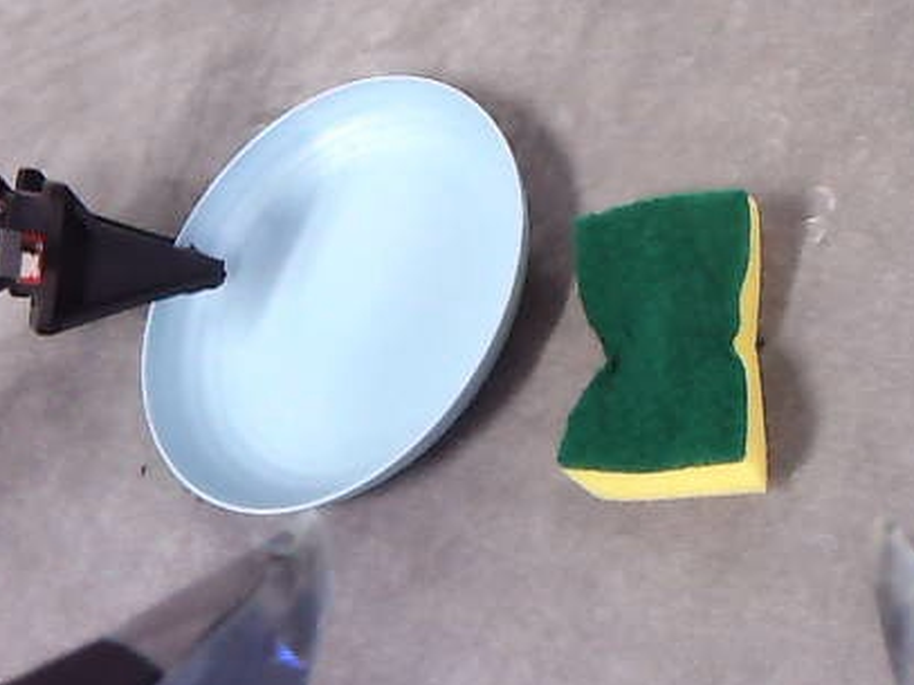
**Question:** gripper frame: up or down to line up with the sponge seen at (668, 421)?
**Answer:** Down.

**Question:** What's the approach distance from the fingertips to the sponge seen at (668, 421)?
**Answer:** 7.0 inches.

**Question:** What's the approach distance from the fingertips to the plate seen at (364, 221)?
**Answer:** 13.2 inches.

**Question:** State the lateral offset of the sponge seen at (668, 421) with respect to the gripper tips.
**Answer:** 0.8 inches right.

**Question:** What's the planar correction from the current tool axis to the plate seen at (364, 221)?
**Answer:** 4.2 inches left and 1.5 inches down.

